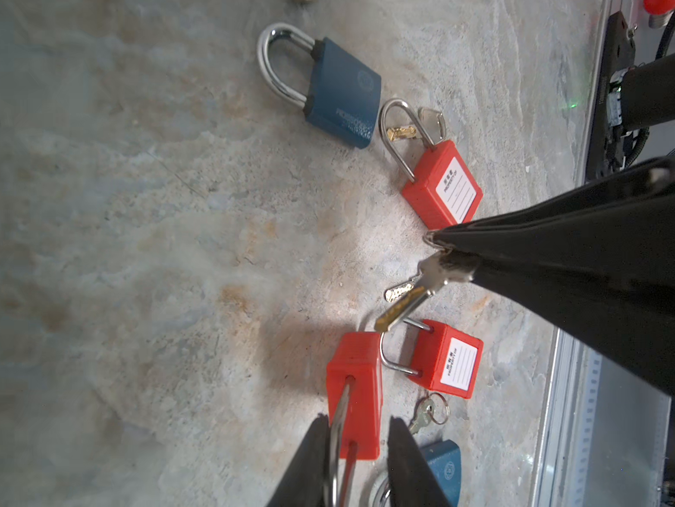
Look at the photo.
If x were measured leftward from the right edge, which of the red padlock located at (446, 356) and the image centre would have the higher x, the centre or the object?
The centre
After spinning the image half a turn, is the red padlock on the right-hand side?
No
